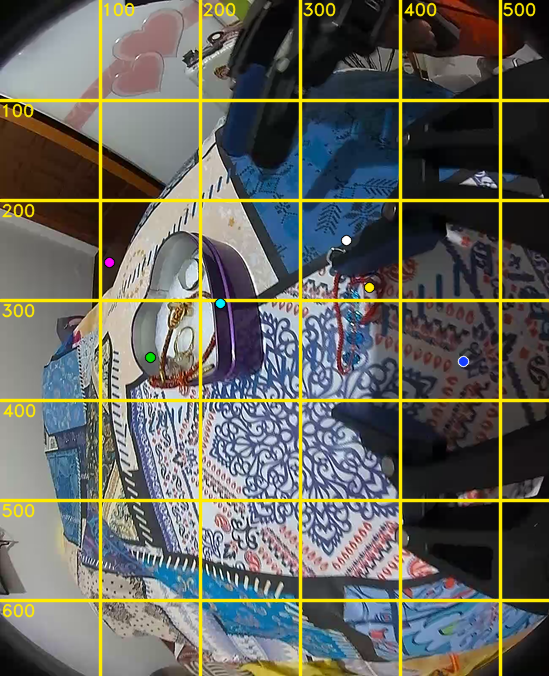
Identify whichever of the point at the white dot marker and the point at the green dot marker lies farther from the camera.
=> the point at the green dot marker
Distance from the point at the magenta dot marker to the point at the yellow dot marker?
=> 217.0 cm
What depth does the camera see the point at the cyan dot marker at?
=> 12.9 cm
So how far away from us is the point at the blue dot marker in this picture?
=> 9.0 cm
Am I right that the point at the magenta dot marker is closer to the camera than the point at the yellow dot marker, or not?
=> no
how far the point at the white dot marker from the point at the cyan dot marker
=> 7.4 cm
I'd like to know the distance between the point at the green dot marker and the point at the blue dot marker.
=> 19.3 cm
